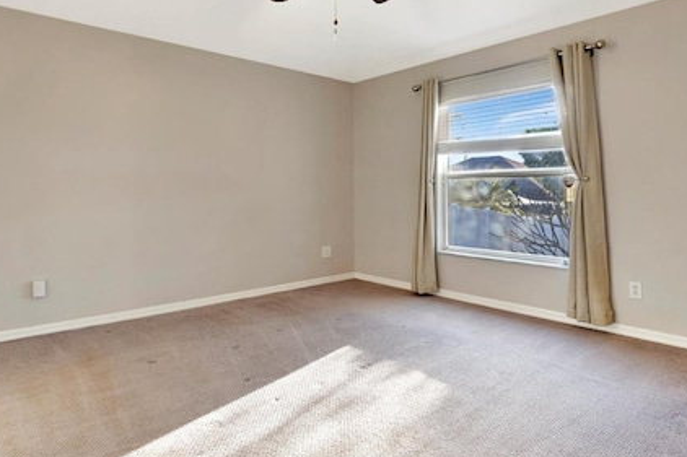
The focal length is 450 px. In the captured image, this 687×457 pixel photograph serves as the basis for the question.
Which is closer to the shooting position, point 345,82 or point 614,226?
point 614,226

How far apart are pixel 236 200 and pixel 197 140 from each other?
688 mm

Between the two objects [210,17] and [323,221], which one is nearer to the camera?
[210,17]

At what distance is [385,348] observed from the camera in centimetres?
309

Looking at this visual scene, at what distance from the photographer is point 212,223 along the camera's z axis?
13.5ft

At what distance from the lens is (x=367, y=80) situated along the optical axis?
5.07m

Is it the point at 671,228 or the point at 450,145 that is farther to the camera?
the point at 450,145

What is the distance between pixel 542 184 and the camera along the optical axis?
12.6 ft

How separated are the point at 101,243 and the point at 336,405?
2.34 m

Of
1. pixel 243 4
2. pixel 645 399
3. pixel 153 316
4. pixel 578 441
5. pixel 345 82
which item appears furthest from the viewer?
pixel 345 82

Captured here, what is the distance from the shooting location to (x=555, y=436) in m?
2.08

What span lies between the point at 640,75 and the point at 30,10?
4.40 metres

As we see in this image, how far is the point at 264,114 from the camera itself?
14.5 ft

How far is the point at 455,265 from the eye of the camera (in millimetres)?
4438

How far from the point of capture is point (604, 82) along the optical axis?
3.37m

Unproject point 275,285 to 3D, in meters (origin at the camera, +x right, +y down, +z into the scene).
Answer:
(-0.71, 0.57, 4.63)

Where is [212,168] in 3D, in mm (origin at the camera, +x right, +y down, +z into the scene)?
(-1236, -575, 4079)

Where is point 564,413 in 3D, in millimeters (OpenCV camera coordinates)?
(1030, 860, 2280)

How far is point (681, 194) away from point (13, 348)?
15.0 feet

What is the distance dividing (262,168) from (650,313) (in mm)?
3379

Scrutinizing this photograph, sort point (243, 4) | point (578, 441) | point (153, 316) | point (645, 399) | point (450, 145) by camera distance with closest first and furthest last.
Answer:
point (578, 441) → point (645, 399) → point (243, 4) → point (153, 316) → point (450, 145)

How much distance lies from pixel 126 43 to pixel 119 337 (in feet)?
7.62

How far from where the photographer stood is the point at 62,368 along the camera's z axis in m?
2.66
